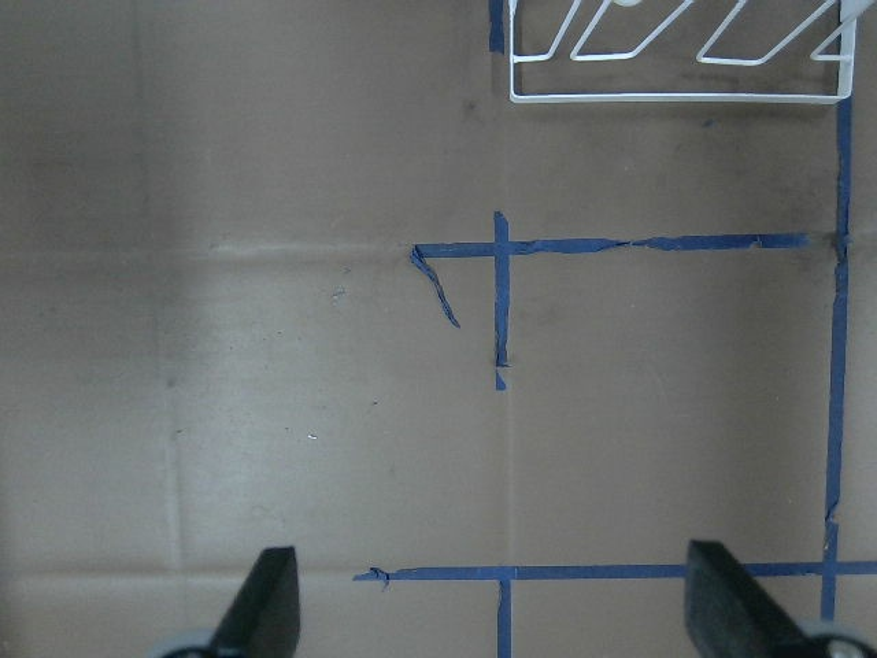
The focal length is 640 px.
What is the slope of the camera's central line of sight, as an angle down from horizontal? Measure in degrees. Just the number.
84
